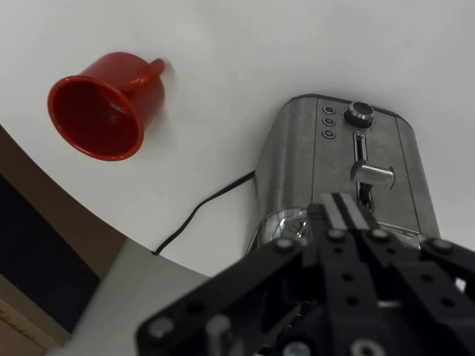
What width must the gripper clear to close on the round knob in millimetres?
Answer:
Width-wise, the round knob comes in at 25 mm.
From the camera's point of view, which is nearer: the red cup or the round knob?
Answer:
In the comparison between the red cup and the round knob, the closer to the camera is the round knob.
